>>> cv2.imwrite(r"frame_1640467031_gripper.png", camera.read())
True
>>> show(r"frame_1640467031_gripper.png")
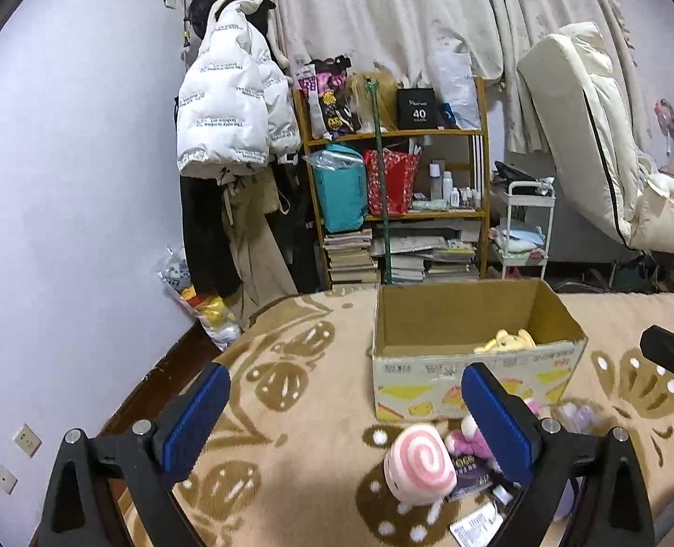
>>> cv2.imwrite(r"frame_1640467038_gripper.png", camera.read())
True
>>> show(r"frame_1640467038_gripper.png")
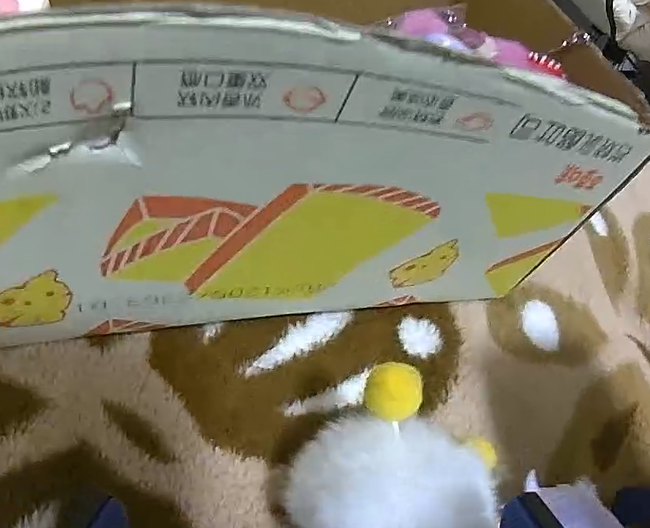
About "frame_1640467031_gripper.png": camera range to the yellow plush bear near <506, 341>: 33.2 cm
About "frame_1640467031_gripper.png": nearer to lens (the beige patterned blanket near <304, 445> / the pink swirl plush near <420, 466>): the pink swirl plush
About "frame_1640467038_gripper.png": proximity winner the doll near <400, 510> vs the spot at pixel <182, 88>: the spot at pixel <182, 88>
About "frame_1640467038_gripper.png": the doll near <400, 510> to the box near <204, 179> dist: 9.1 cm
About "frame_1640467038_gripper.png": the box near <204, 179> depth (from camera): 10.3 cm
